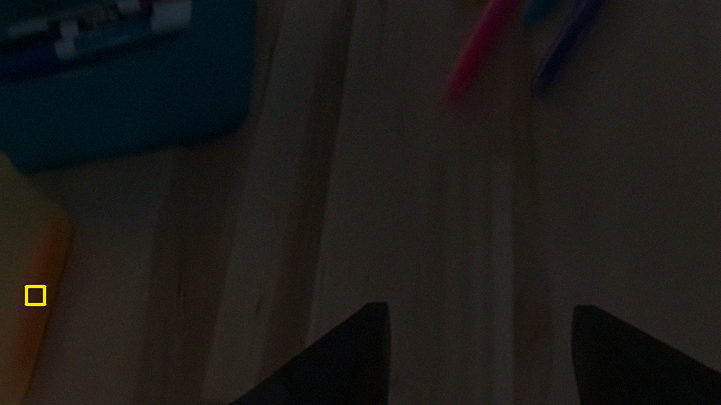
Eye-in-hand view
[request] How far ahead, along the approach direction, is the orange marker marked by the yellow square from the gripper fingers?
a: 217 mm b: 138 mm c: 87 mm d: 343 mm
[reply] b
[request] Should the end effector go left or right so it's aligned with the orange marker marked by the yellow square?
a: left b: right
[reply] a
